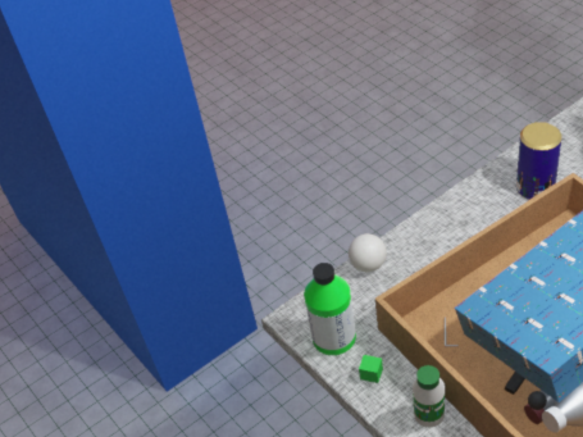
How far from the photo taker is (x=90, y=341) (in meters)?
2.522

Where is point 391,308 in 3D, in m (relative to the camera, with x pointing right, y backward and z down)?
(0.142, -1.260, 0.128)

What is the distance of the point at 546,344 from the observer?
1105 millimetres

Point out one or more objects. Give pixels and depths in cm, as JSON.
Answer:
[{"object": "block", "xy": [370, 368], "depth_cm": 125.0}, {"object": "can", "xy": [537, 159], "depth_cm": 140.0}]

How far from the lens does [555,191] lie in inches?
54.58

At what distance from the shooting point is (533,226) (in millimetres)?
1409

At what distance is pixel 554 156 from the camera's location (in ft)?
4.597

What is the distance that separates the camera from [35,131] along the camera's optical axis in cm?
187.3

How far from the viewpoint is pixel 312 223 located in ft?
8.945

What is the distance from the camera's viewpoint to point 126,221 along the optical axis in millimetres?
1957
